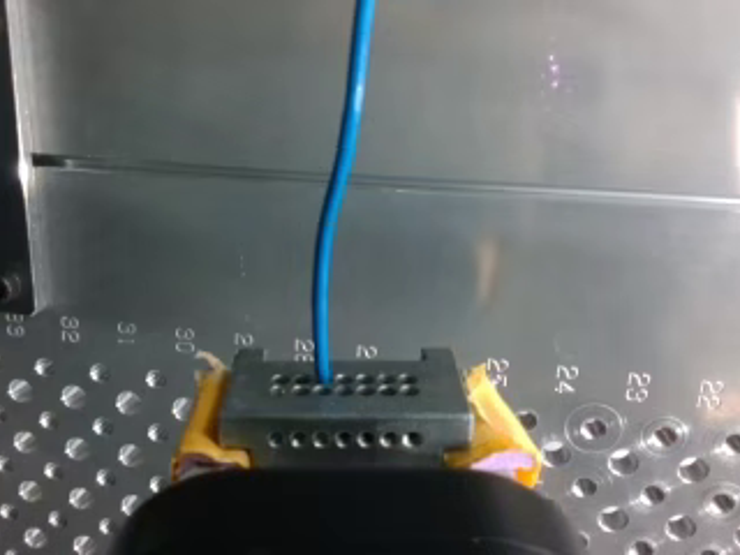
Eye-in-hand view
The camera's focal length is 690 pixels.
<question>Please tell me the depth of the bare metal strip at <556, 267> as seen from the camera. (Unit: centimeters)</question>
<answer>20.2 cm</answer>
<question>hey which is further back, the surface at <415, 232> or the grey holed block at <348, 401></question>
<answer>the surface at <415, 232></answer>
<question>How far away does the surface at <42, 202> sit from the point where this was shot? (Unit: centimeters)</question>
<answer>21.7 cm</answer>
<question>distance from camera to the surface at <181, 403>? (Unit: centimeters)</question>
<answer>22.9 cm</answer>
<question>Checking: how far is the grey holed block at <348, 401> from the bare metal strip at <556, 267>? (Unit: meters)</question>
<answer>0.109 m</answer>
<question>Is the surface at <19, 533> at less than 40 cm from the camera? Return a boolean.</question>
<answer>true</answer>
